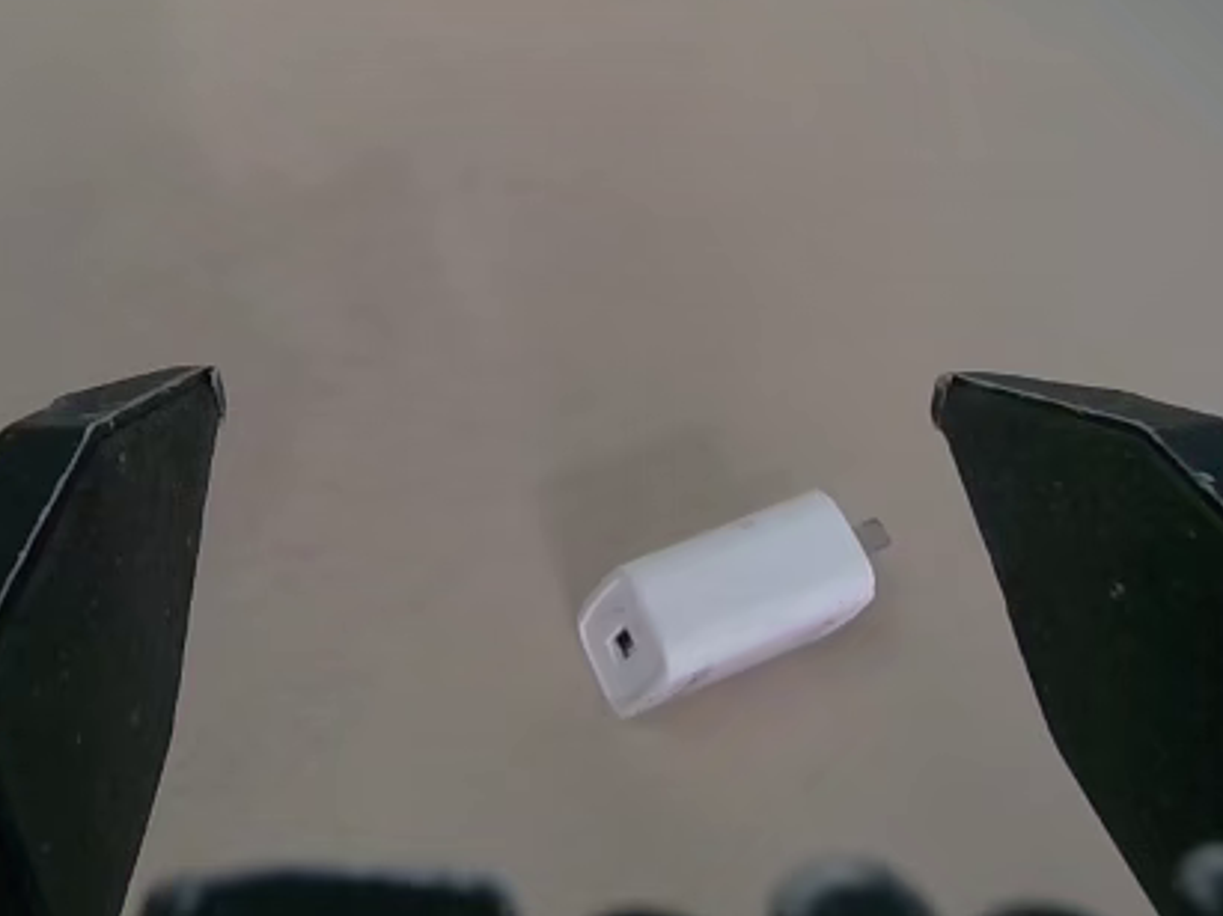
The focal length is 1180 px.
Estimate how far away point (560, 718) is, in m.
0.23
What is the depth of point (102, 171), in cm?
26.8
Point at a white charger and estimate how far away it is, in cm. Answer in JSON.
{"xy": [688, 617], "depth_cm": 22.2}
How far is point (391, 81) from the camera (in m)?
0.30
